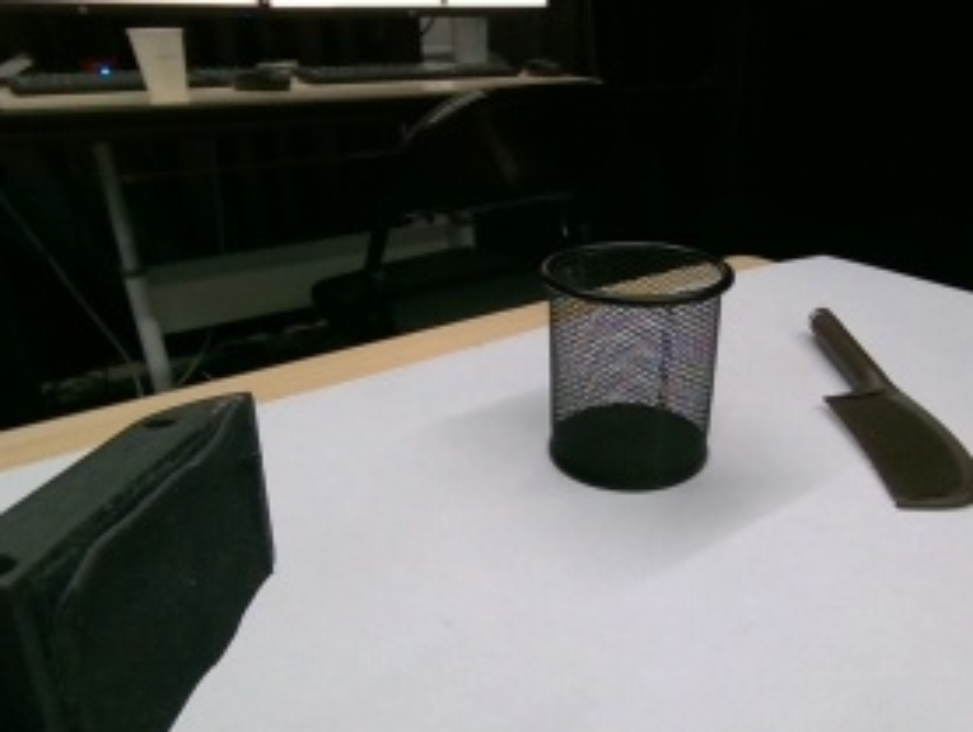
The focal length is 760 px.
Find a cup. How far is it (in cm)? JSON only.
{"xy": [631, 366], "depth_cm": 34.1}
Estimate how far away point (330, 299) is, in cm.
129.9
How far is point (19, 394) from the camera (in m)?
1.457
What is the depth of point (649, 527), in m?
0.346
